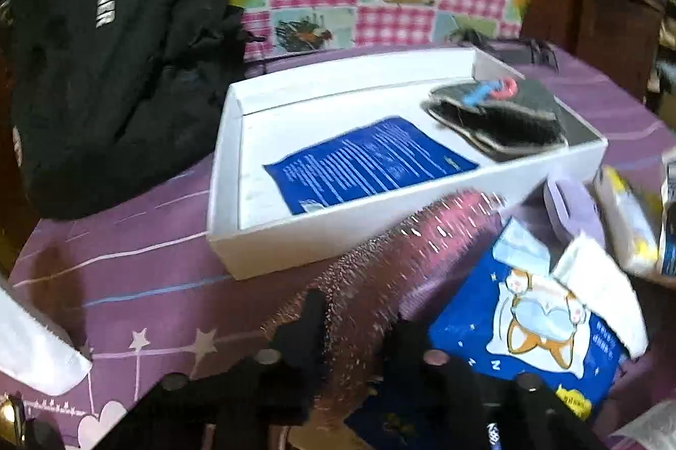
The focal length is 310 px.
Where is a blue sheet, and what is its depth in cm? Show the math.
Pixel: (368, 163)
Endpoints: (275, 184), (438, 142)
Apparent size = sqrt((438 - 275)^2 + (184 - 142)^2) = 168 px
Actual size: about 12.6 cm
Depth = focal length * actual size / apparent size = 310 * 12.6 / 168 = 23.2 cm
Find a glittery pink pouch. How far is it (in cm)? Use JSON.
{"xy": [393, 252], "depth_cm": 12.5}
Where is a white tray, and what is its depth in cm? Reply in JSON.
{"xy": [290, 243], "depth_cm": 15.4}
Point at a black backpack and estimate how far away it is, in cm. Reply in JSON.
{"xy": [107, 45], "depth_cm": 17.9}
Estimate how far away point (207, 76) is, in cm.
24.2
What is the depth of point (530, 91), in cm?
19.7
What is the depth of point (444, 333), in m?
0.112
